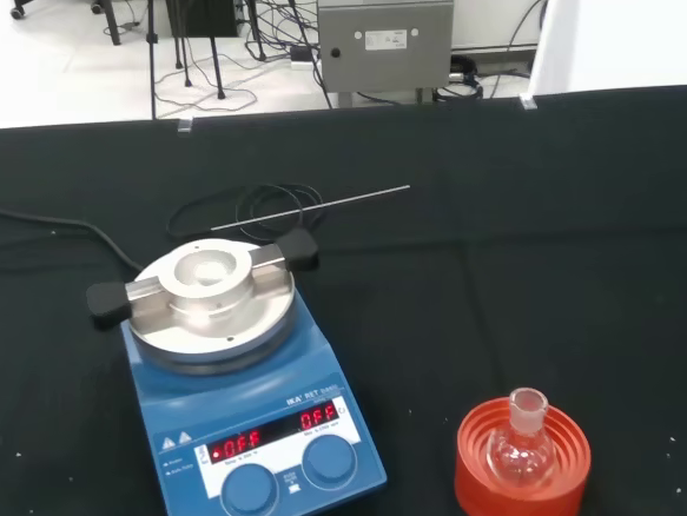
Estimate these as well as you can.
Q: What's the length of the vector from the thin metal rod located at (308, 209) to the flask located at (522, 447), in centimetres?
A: About 43 cm apart.
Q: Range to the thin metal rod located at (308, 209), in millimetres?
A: It's roughly 859 mm from the lens.
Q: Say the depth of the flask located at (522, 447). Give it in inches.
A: About 20 in.
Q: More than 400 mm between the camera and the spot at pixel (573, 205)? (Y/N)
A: Y
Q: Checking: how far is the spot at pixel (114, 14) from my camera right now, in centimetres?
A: 319 cm, roughly.
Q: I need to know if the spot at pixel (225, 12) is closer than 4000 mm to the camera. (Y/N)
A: Y
